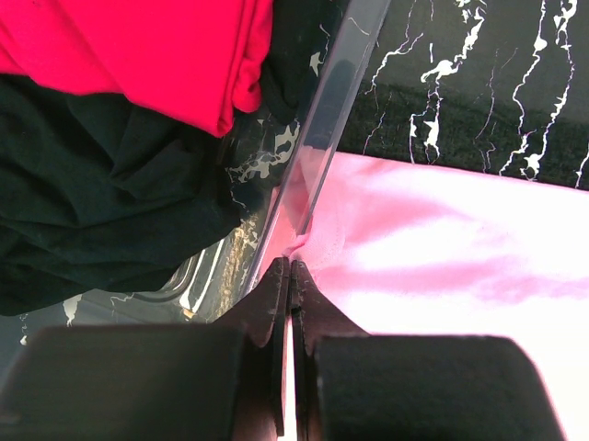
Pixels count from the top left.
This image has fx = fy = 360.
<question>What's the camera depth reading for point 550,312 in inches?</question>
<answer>8.8</answer>
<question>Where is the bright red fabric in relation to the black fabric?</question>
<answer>The bright red fabric is on top of the black fabric.</answer>
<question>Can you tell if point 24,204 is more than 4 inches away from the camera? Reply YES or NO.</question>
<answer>YES</answer>
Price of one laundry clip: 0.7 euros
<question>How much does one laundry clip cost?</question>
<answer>One laundry clip costs 0.7 euros.</answer>
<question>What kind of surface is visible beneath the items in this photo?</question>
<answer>A black marble-patterned surface with pale veins</answer>
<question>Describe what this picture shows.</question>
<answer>A dark gripper reaches toward pink fabric beside a clear plastic edge, with red and black fabric on the other side, over a black marble-patterned surface.</answer>
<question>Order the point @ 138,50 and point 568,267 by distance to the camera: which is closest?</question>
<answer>point @ 138,50</answer>
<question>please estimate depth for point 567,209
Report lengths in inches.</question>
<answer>8.7</answer>
